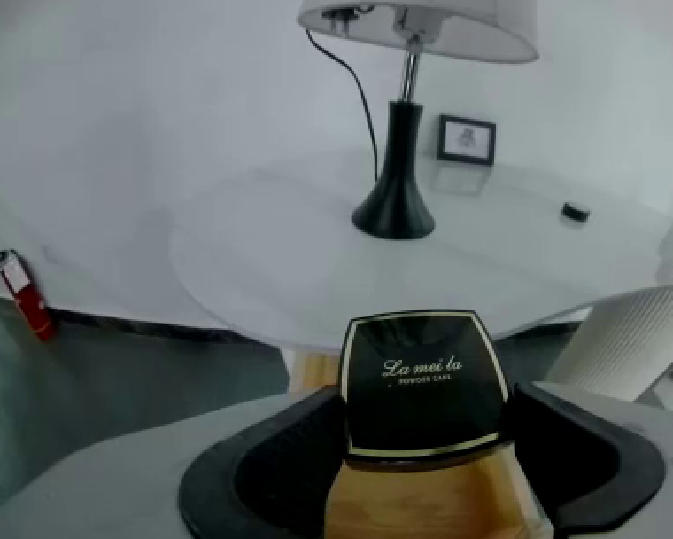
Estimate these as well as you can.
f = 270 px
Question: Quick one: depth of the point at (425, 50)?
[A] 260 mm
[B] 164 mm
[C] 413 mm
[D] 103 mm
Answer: A

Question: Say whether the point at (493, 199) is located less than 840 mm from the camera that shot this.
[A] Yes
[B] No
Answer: A

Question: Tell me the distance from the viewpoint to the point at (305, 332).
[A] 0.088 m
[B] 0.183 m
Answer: B

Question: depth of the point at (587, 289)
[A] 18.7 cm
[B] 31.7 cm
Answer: A

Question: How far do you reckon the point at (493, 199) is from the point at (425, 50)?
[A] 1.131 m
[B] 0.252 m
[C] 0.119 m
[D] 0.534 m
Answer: B

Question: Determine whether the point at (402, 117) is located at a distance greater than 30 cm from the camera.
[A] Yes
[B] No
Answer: B

